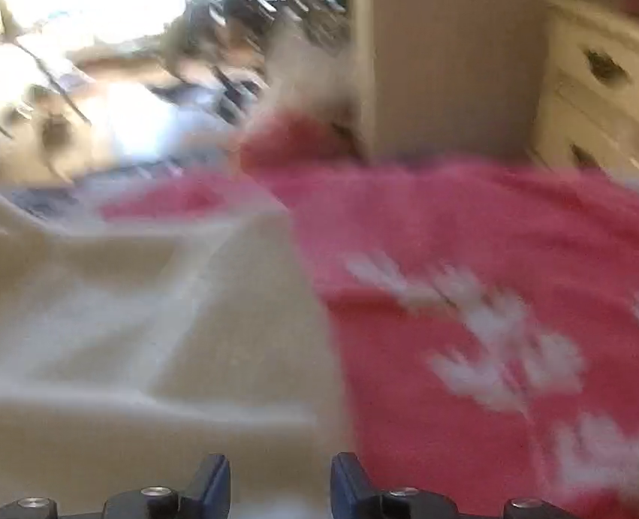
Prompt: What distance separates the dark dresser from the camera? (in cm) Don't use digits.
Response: not in view

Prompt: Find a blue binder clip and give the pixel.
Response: can't see any blue binder clip

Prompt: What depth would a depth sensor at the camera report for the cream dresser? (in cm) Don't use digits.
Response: eighty centimetres

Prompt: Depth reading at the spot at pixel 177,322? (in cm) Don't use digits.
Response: twenty-two centimetres

